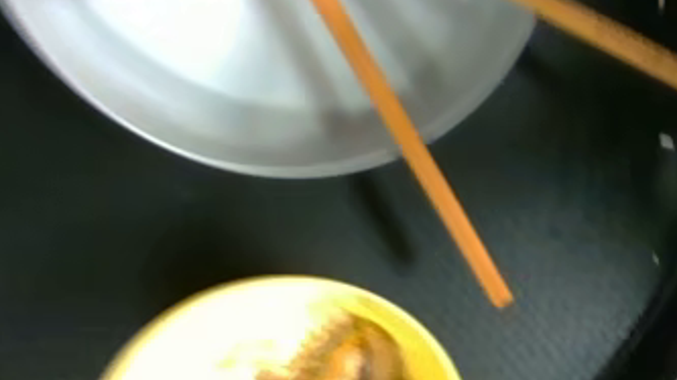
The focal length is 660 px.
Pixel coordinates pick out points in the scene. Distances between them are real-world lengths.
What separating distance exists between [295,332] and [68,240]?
0.08 metres

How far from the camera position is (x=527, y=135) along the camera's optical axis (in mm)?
257

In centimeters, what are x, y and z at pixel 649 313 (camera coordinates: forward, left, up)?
(27.1, -13.3, -5.3)

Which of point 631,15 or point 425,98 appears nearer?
point 425,98

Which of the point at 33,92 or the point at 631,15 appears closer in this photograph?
the point at 33,92

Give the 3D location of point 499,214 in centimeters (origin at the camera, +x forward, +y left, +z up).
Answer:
(25.8, -6.3, -1.0)

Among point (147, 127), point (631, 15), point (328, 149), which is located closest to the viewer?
point (147, 127)

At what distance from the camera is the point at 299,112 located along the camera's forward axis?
0.777 feet

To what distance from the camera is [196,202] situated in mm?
236

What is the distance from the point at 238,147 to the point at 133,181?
0.127 feet

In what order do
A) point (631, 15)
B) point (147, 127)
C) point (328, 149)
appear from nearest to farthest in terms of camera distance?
point (147, 127) → point (328, 149) → point (631, 15)

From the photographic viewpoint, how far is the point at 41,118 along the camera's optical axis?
8.85 inches

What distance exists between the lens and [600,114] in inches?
10.32

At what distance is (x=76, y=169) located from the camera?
0.747 feet

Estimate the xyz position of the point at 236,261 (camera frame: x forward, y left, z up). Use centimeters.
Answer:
(23.9, 3.6, -2.6)

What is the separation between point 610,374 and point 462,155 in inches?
4.54

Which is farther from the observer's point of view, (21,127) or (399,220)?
(399,220)

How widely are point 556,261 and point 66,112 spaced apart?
0.19m

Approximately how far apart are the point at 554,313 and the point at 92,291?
0.583 ft

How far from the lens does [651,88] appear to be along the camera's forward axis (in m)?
0.27

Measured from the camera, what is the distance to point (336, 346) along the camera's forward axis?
235mm

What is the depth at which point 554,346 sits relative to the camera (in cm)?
26.5

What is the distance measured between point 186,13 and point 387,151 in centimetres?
8.1
